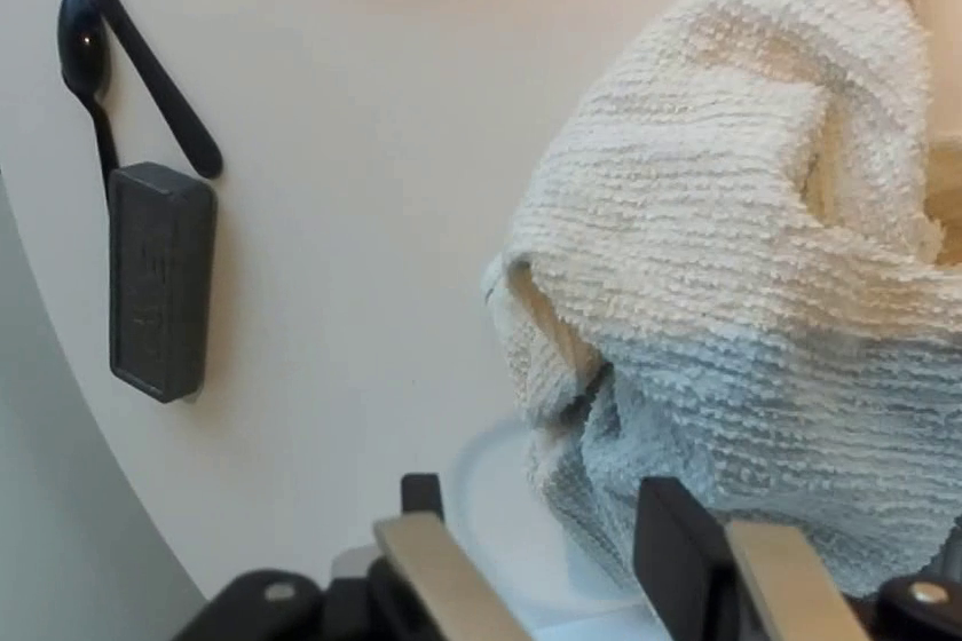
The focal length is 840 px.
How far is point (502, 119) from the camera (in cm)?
34.1
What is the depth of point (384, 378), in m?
0.423
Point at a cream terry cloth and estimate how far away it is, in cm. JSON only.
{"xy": [750, 282], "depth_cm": 22.5}
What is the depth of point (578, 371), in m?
0.293
